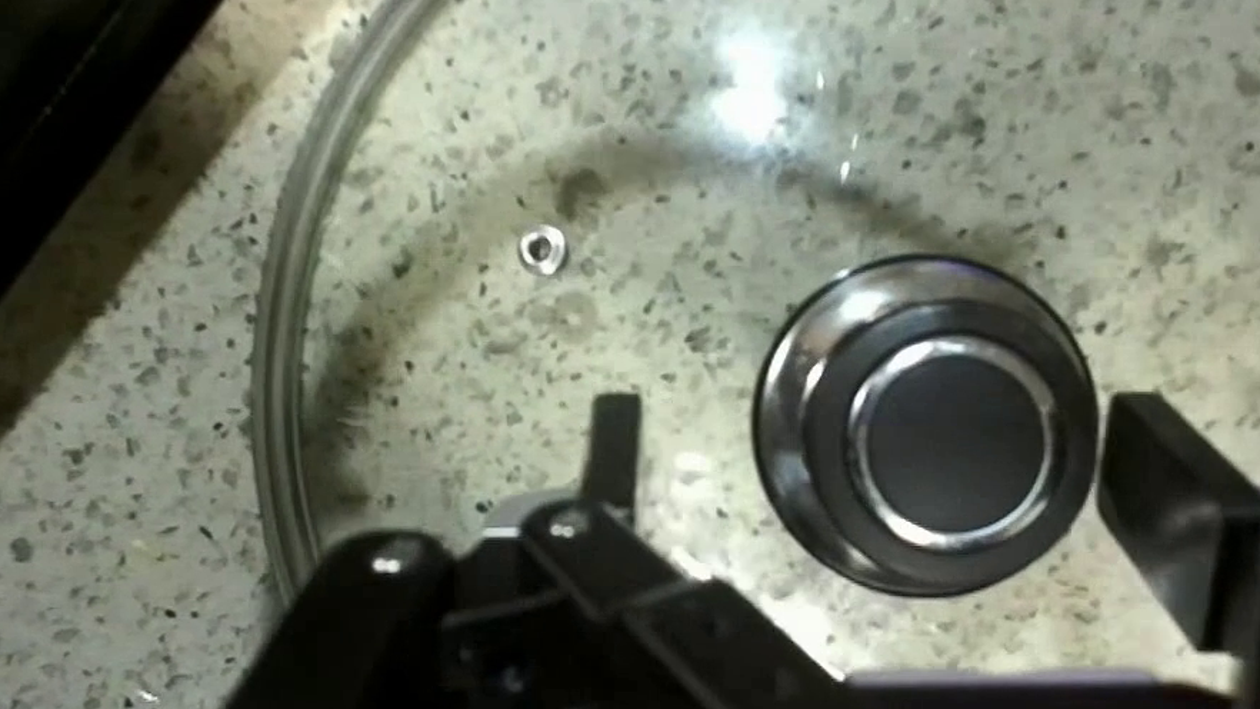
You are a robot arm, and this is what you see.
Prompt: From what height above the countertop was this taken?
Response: approx. 8.8 inches

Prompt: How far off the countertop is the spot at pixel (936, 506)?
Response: approx. 2.5 inches

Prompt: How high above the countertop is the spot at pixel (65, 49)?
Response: approx. 0.8 inches

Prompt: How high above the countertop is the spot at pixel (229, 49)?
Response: approx. 0.0 inches

